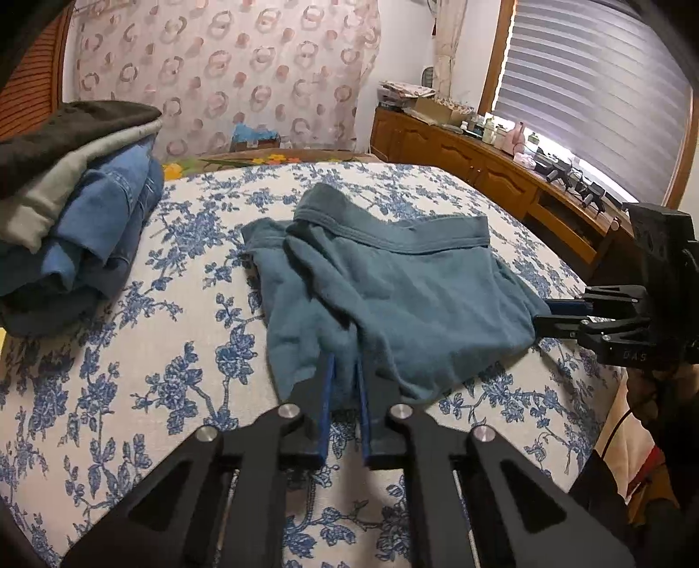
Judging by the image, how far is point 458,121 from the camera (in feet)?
4.769

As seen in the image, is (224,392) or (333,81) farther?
(333,81)

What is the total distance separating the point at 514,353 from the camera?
0.157m

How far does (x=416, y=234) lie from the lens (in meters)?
0.210

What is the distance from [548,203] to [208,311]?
1.456 meters

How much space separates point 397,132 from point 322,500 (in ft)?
7.150

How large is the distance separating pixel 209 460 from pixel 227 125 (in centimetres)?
208.7

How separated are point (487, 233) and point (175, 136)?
2055 mm

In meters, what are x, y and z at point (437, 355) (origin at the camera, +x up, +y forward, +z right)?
(-0.034, 0.132, 0.047)

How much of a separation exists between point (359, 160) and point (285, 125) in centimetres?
85.5

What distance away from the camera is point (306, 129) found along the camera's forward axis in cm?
179.0

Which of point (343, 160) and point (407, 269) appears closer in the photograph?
point (407, 269)

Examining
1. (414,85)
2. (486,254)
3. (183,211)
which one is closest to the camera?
(486,254)

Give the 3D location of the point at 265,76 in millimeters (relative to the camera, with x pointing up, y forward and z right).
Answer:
(1511, 1381, -583)

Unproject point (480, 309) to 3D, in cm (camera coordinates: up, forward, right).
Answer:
(-1.3, 16.7, 9.0)

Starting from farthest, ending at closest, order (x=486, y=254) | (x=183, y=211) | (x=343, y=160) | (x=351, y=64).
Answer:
(x=351, y=64) > (x=343, y=160) > (x=183, y=211) > (x=486, y=254)

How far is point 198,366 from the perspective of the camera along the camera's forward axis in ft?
0.425

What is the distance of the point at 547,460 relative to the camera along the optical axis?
110 millimetres

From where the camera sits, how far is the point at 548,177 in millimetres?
977

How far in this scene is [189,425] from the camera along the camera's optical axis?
0.346ft

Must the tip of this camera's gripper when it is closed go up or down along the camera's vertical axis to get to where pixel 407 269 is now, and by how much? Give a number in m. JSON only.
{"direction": "up", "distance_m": 0.049}

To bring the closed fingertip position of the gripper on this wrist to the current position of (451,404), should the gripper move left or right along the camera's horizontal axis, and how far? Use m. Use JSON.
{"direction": "right", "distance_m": 0.061}

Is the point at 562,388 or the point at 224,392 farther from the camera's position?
the point at 562,388

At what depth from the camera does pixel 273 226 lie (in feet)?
0.603

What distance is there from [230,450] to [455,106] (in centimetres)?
212.5

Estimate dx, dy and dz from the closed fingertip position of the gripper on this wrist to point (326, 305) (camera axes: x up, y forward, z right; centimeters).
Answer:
(2.7, 1.1, -1.1)

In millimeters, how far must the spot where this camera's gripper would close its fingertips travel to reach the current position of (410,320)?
44
